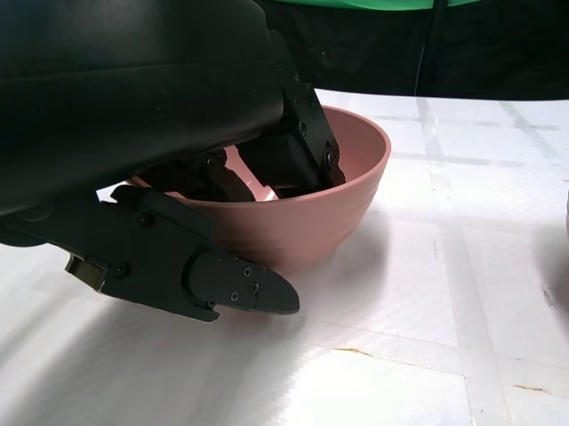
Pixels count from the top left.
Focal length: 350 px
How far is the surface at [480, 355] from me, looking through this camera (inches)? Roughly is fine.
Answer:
5
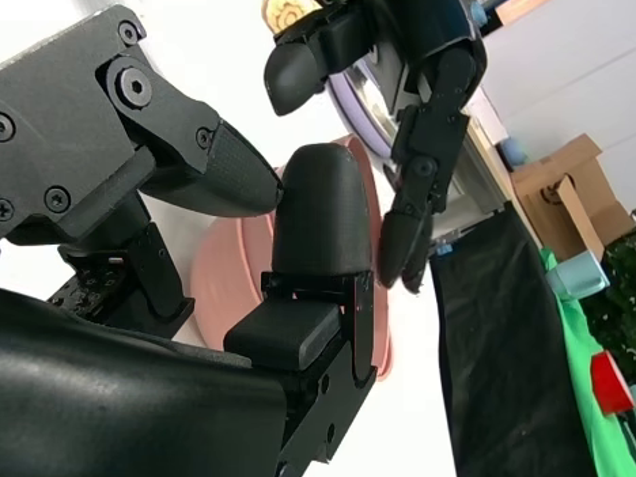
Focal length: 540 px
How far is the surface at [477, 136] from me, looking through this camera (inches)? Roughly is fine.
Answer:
74
